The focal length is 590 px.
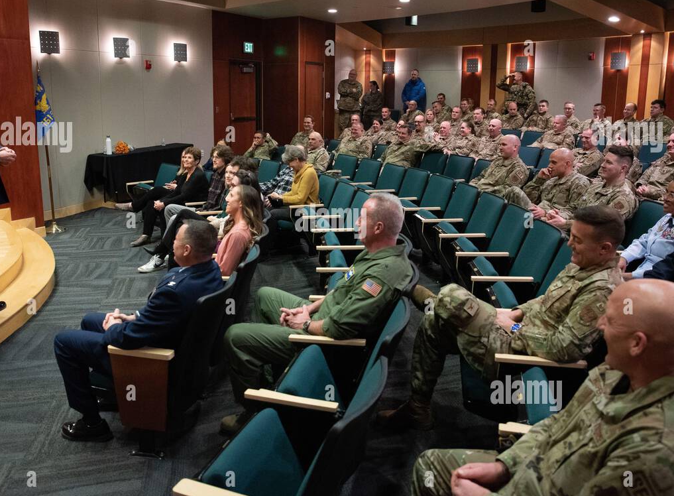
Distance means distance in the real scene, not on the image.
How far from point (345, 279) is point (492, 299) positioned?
2.77 feet

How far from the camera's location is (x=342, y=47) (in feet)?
46.6

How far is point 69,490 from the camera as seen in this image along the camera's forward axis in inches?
89.6

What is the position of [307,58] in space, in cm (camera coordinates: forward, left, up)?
(1142, 57, 367)

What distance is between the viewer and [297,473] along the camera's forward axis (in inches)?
70.4

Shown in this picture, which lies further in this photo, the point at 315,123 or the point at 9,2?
the point at 315,123

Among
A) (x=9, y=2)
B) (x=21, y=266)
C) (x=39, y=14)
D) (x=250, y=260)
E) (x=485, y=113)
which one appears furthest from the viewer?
(x=485, y=113)

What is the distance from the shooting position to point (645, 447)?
1224 mm

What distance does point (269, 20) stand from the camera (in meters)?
11.2

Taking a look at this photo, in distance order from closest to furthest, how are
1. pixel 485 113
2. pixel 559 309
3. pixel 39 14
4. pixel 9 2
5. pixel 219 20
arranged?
1. pixel 559 309
2. pixel 9 2
3. pixel 39 14
4. pixel 219 20
5. pixel 485 113

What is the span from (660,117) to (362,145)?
4.45m

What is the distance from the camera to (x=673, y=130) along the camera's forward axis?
8501mm

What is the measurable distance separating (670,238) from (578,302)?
136cm

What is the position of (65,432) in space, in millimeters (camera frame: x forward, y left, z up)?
(2618, 1216, -825)

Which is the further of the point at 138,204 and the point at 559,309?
the point at 138,204

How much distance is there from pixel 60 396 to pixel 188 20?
8.07m

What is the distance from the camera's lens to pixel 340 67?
1410 centimetres

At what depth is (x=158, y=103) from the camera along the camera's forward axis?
9203 millimetres

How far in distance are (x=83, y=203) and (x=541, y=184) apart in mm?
5962

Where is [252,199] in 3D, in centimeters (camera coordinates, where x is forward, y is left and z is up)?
(343, 49, 28)

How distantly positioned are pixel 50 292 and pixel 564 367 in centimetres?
385

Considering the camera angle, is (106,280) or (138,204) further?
(138,204)

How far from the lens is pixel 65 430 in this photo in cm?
263
